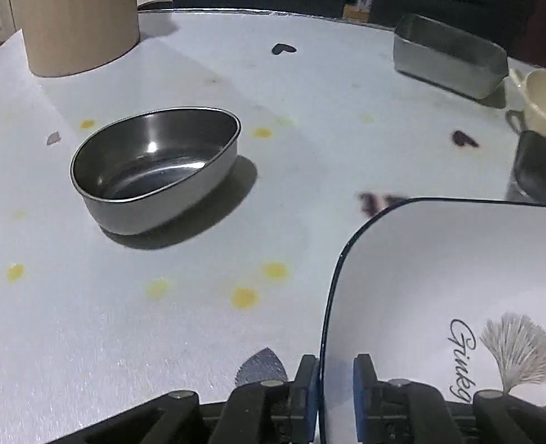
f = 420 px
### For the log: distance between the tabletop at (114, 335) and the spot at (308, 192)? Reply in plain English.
The segment joining the tabletop at (114, 335) and the spot at (308, 192) has a length of 6.7 inches.

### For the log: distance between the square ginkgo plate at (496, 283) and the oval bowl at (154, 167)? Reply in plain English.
The segment joining the square ginkgo plate at (496, 283) and the oval bowl at (154, 167) has a length of 9.6 inches.

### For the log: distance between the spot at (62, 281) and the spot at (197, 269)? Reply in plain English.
The segment joining the spot at (62, 281) and the spot at (197, 269) has a length of 3.7 inches.

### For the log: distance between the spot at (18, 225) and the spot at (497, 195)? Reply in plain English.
The segment joining the spot at (18, 225) and the spot at (497, 195) has a length of 15.4 inches.

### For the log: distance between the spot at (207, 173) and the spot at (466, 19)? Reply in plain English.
The segment joining the spot at (207, 173) and the spot at (466, 19) has a length of 34.0 inches.

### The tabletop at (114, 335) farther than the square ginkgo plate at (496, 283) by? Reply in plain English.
Subtracting the depth of the square ginkgo plate at (496, 283) from that of the tabletop at (114, 335) gives 1.9 inches.

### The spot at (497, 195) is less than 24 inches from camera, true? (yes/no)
yes

